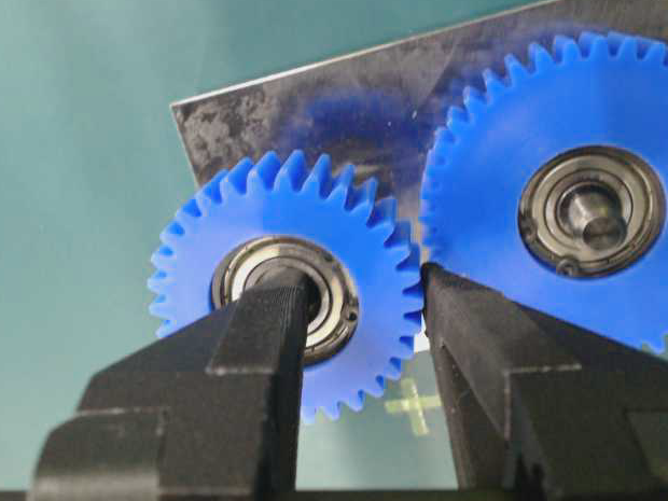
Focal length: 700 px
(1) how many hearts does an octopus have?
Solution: an octopus has three hearts.
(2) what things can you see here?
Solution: two blue gears with metal bearings, a metal plate, black gripper fingers
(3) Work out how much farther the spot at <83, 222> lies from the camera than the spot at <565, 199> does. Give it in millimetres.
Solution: 99 millimeters
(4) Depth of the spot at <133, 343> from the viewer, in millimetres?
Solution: 269 millimeters
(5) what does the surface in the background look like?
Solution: a plain teal-green surface
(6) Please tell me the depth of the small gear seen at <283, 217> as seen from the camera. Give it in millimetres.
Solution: 161 millimeters
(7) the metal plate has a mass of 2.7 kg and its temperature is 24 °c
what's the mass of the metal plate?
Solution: 2.7 kg
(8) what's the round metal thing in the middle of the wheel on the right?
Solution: it's a metal bearing with a shaft in it.
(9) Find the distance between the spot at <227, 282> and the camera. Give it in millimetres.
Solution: 168 millimeters
